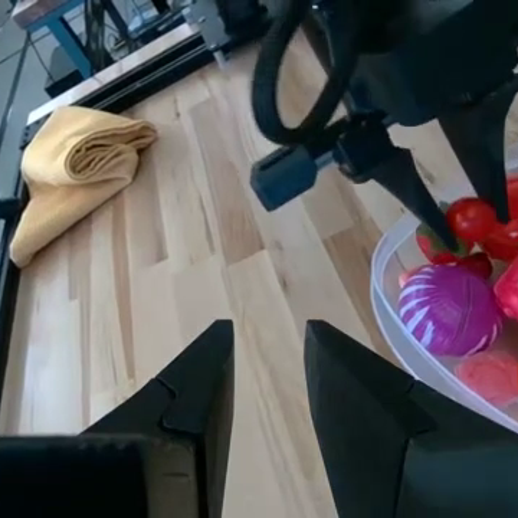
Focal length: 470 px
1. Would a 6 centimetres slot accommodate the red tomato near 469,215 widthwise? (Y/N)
Y
